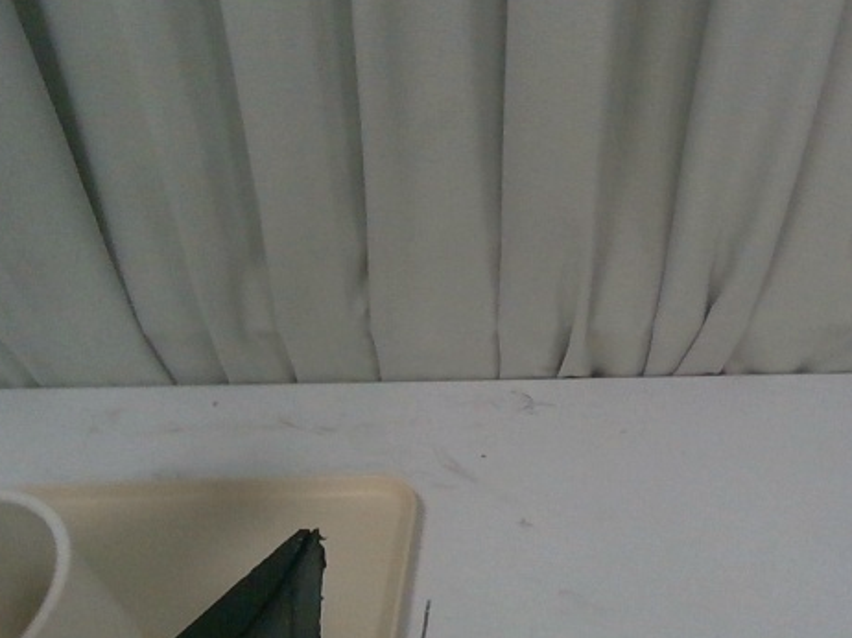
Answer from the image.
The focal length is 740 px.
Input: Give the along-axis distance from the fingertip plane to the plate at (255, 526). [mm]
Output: The plate at (255, 526): 286 mm.
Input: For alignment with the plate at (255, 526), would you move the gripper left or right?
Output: Left, that's it.
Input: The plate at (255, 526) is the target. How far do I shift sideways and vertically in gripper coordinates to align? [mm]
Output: Go 191 mm to the left and 259 mm down.
